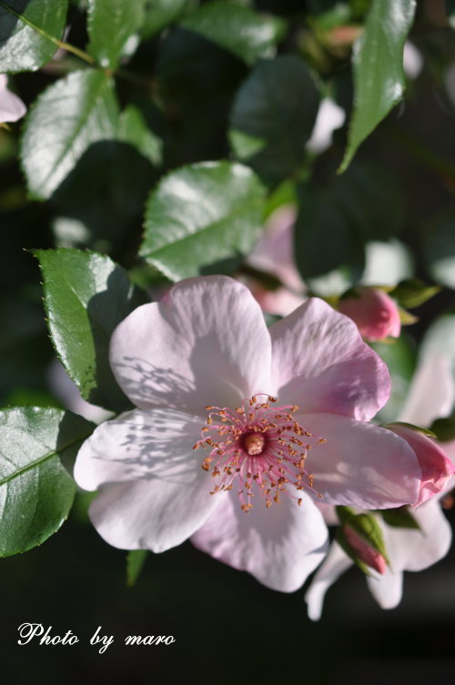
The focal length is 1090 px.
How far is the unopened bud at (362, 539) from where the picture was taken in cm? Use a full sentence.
The range from the camera to the unopened bud at (362, 539) is 24.1cm.

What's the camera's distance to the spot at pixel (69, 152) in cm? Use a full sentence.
Measured from the camera, the spot at pixel (69, 152) is 24.9cm away.

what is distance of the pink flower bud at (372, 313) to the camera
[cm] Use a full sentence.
The pink flower bud at (372, 313) has a depth from the camera of 24.8cm.

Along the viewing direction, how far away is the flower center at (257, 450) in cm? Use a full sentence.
The flower center at (257, 450) appears at a camera distance of 24.7cm.

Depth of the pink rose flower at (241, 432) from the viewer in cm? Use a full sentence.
The scene depth at the pink rose flower at (241, 432) is 24.5cm.

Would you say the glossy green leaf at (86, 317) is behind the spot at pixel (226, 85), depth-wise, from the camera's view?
No.

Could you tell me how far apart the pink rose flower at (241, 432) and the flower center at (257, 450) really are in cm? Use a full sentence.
The estimated distance from the flower center at (257, 450) to the pink rose flower at (241, 432) is 0.6cm.

